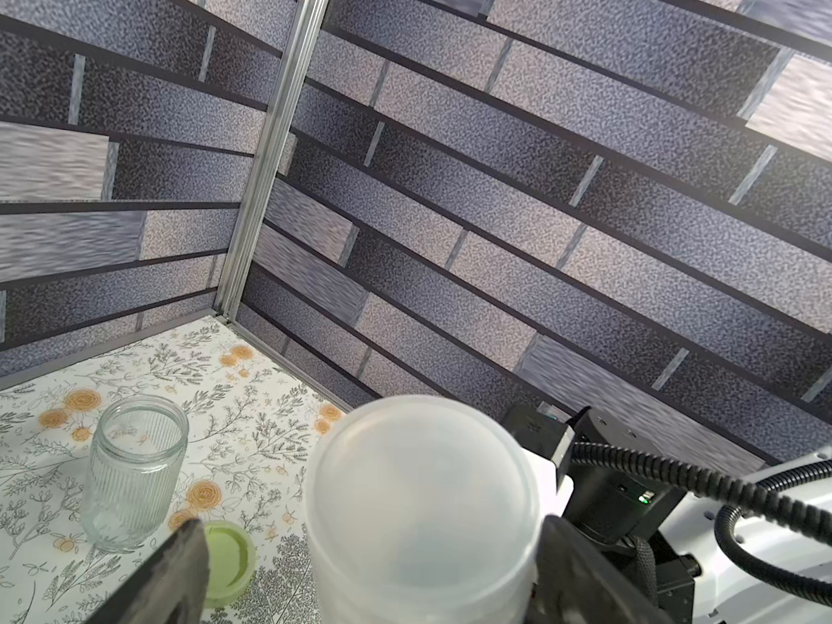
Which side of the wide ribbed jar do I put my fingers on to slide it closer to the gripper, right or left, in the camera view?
left
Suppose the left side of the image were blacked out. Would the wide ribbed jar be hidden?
yes
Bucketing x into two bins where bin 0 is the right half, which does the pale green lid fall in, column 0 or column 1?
column 1
